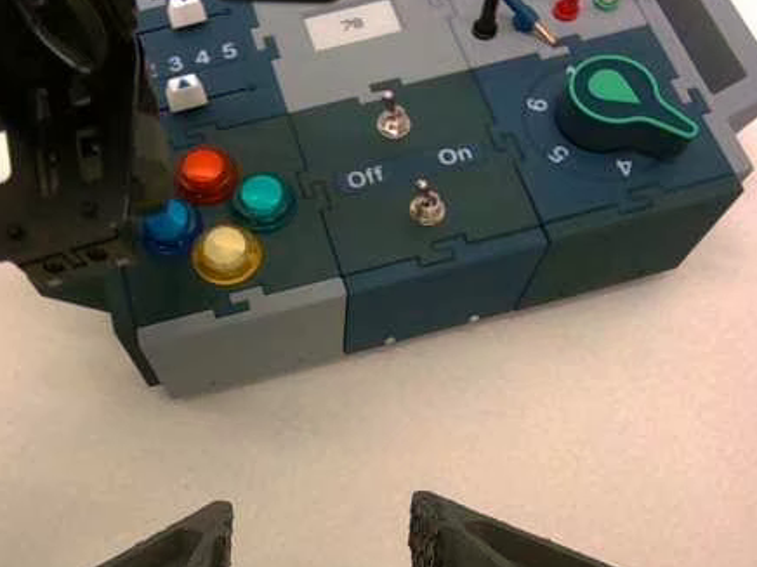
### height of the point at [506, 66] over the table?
About 8.6 cm.

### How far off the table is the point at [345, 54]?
About 8.4 cm.

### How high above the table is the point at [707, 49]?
About 7.9 cm.

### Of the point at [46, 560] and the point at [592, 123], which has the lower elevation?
The point at [46, 560].

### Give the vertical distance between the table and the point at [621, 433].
About 0.0 cm.

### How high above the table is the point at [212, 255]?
About 9.4 cm.

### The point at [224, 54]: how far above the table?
About 8.4 cm.

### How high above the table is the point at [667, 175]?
About 8.7 cm.

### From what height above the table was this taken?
About 39.1 cm.

